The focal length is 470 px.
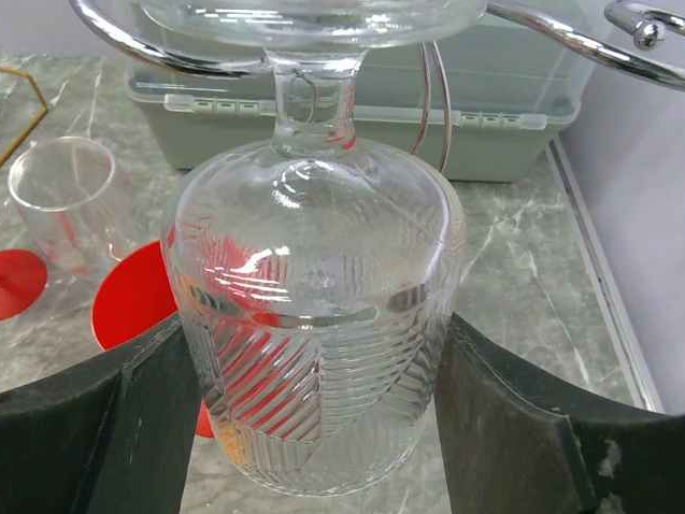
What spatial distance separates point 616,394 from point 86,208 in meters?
0.445

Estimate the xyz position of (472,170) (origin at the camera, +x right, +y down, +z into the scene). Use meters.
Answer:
(0.142, -0.095, 0.512)

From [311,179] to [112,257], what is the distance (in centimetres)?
25.2

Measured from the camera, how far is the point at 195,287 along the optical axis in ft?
0.319

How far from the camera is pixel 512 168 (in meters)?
0.512

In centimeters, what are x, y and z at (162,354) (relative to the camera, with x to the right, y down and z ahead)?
(-4.1, 2.2, 10.5)

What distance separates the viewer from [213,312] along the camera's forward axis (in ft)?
0.321

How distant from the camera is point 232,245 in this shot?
9.7 cm

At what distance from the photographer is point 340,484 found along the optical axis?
5.10 inches

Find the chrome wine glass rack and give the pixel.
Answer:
(627, 67)

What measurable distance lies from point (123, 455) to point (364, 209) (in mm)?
67

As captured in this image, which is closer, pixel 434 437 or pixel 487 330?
pixel 434 437

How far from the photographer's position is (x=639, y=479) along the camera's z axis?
0.050 metres

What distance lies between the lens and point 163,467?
0.106 m

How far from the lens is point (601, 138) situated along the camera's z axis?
56.1cm

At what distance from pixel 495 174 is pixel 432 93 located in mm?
149

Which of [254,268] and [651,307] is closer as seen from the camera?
[254,268]

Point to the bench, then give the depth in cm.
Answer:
[519,246], 49.5 cm

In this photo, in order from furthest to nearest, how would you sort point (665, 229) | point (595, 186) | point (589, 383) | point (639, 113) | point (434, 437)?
point (595, 186) > point (639, 113) > point (665, 229) > point (589, 383) > point (434, 437)
